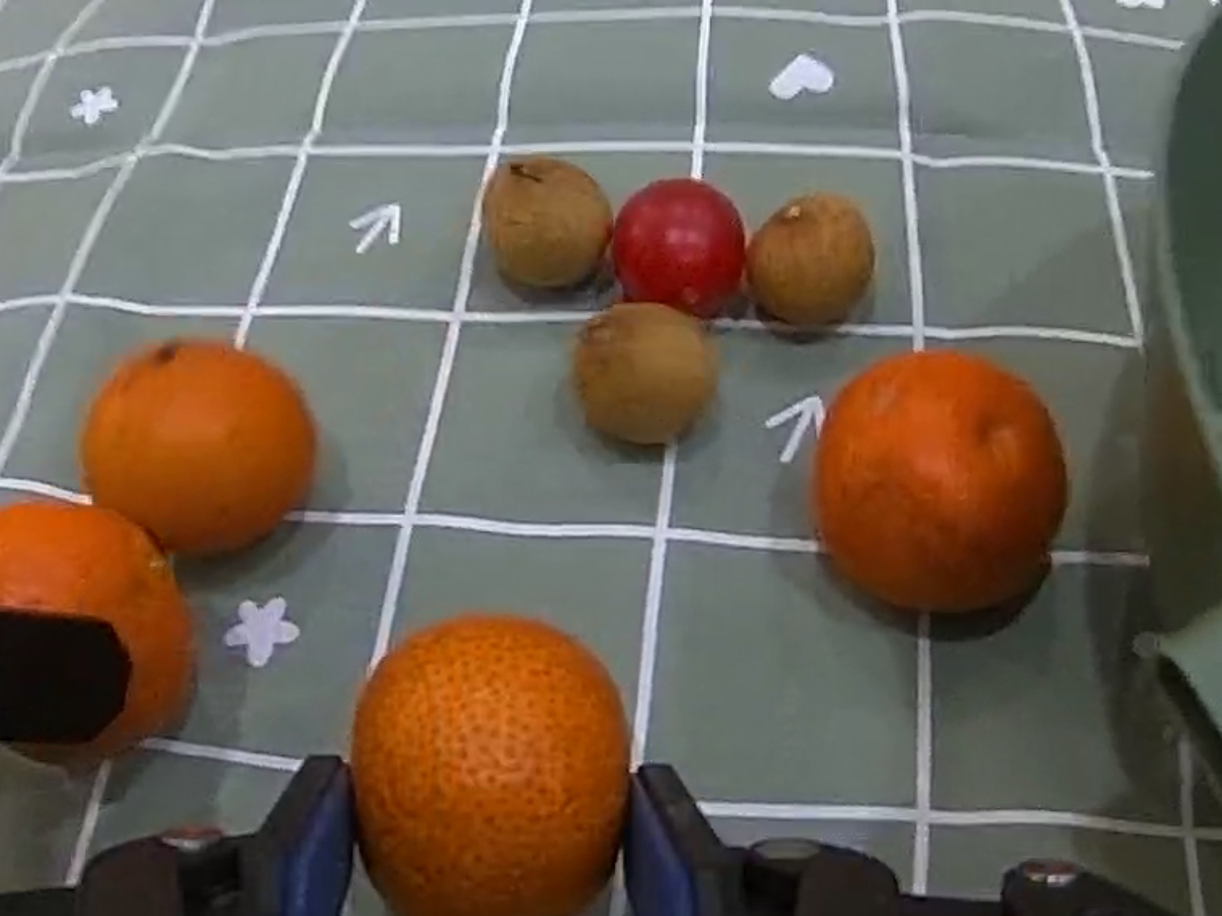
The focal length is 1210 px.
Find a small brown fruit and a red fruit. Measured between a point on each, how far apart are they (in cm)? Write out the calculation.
Small brown fruit: pixel (639, 361), depth ≈ 21.0 cm
Red fruit: pixel (675, 245), depth ≈ 22.6 cm
Gap in the image plane ≈ 2.6 cm
Depth gap = 22.6 − 21.0 = 1.6 cm
Straight-line distance = √(gap in the image plane² + depth gap²) = √(2.6² + 1.6²) = 3.1 cm
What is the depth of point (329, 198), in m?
0.275
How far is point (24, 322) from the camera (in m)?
0.273
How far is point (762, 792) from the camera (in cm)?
18.7
